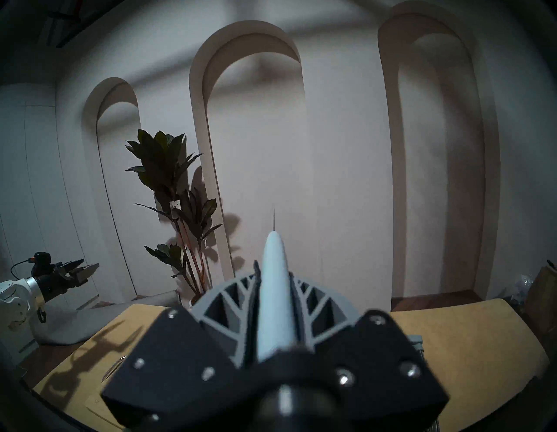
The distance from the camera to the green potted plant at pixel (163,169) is 134.1cm.
